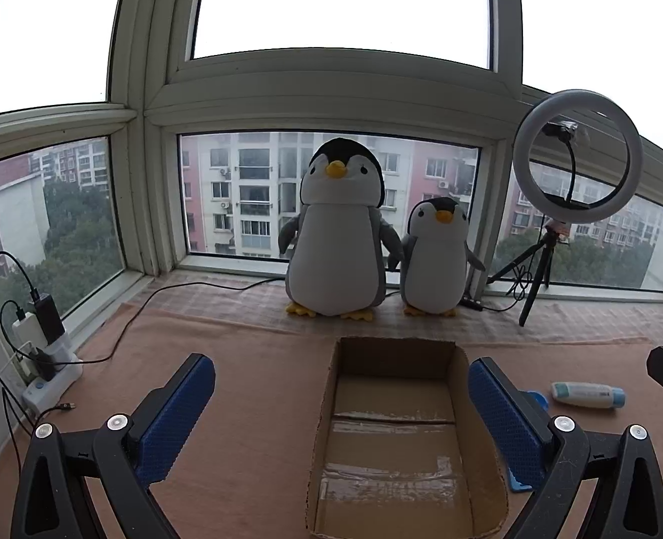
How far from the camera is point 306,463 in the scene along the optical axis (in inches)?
11.79

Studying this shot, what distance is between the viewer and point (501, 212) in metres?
0.545

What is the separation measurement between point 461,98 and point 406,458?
557 millimetres

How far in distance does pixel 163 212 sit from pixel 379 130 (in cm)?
51.1

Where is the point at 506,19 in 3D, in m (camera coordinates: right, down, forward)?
(0.307, -0.437, 0.336)

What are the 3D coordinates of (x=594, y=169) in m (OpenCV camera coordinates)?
(0.529, -0.196, 0.422)

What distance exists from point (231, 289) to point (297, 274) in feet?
0.615

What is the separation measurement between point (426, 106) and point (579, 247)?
0.550 m

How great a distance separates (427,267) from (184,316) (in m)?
0.473

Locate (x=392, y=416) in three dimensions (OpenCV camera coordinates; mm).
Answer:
(81, 200, 377)

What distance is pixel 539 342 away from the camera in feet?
1.609

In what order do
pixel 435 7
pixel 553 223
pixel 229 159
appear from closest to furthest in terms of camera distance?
pixel 435 7, pixel 553 223, pixel 229 159

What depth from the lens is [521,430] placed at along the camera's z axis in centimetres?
6.4

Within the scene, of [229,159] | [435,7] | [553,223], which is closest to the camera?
[435,7]

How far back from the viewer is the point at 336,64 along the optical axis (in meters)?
0.450

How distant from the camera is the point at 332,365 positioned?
39.2 centimetres

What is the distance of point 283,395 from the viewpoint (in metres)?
0.396

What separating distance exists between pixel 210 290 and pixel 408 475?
0.542m

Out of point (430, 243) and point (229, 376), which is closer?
point (229, 376)

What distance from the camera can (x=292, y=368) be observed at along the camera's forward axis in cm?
44.5

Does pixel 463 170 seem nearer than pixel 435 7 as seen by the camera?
No

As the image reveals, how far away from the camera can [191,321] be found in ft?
1.761

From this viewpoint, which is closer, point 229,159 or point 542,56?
point 542,56
